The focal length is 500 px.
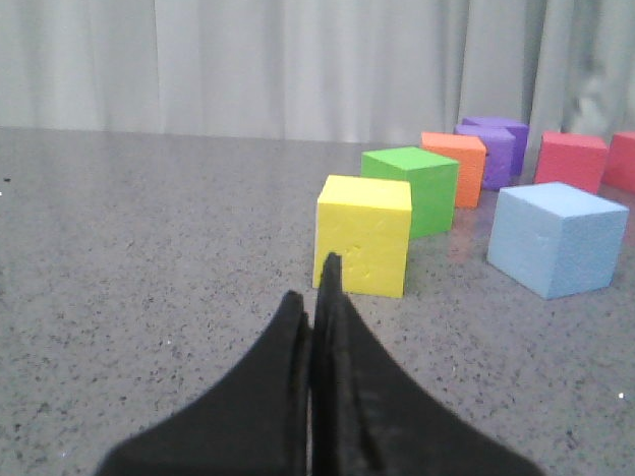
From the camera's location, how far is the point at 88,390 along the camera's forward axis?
0.785ft

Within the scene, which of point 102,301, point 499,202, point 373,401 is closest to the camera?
point 373,401

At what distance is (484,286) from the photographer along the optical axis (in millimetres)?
351

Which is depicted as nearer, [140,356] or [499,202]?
[140,356]

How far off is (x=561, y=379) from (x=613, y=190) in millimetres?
408

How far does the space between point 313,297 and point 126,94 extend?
551mm

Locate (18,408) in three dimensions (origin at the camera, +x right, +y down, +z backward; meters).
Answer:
(-0.132, 0.075, -0.227)

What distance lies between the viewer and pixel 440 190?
1.374 ft

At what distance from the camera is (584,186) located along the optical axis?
0.521 m

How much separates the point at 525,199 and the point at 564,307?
0.075m

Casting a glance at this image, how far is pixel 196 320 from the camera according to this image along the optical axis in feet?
0.969

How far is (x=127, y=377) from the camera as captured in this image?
0.249 meters

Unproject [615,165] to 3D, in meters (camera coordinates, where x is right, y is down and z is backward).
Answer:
(0.350, -0.086, -0.586)

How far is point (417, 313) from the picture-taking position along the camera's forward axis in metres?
0.313

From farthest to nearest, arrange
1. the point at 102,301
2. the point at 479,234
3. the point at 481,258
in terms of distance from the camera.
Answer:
the point at 479,234 > the point at 481,258 > the point at 102,301

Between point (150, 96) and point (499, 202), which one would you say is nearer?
point (499, 202)

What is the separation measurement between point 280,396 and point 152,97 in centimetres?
73.8

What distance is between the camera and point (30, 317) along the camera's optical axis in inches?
11.54

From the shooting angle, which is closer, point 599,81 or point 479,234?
point 479,234

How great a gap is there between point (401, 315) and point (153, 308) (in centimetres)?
15.1

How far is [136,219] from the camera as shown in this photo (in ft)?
1.437

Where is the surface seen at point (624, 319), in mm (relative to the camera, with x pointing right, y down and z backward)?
(193, 51, -318)

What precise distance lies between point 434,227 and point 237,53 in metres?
0.436
